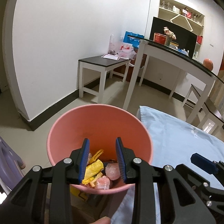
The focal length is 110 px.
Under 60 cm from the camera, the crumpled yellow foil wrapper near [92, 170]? yes
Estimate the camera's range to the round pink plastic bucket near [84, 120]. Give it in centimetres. Maybe 29.7 cm.
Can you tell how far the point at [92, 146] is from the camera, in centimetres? That's 36.3 cm.
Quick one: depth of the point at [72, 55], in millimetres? Approximately 817 mm.
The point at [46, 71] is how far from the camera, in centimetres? That's 63.8 cm.
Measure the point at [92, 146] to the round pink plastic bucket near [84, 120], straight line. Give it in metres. It comes to 0.121 m.
